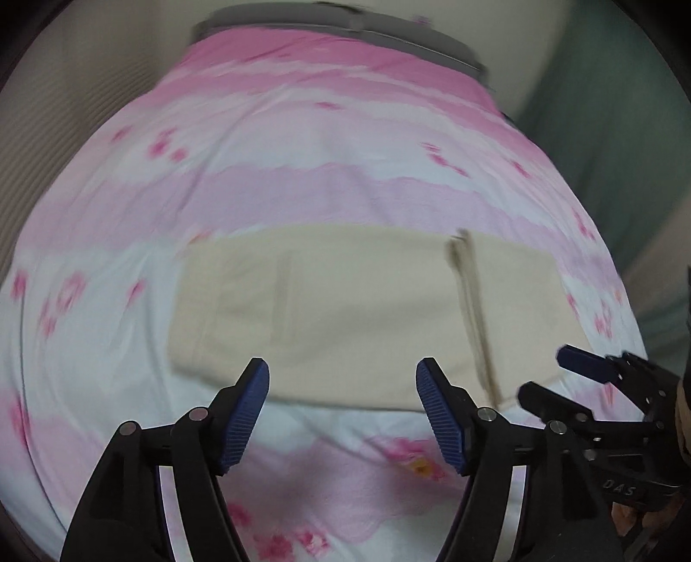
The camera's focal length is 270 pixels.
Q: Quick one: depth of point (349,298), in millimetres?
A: approximately 296 mm
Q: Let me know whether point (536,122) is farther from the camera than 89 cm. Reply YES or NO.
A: YES
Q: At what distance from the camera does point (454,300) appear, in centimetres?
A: approximately 32.7 cm
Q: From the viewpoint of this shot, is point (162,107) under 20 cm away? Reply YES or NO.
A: NO
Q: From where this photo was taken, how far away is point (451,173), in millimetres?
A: approximately 434 mm
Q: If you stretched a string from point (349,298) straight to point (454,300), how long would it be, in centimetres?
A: approximately 14.3 cm
